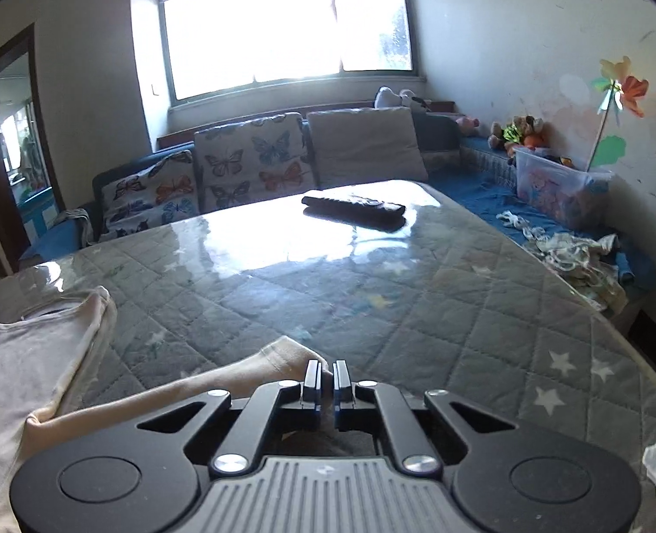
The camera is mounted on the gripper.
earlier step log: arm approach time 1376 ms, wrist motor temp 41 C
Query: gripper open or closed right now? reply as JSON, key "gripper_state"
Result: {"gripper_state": "nearly closed"}
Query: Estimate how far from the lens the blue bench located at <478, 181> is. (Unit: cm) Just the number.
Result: 155
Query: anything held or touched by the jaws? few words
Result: nothing clearly held
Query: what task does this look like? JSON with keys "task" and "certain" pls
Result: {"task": "possibly handling the beige cloth on the table", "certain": false}
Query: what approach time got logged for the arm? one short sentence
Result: The logged arm approach time was 1376 ms.
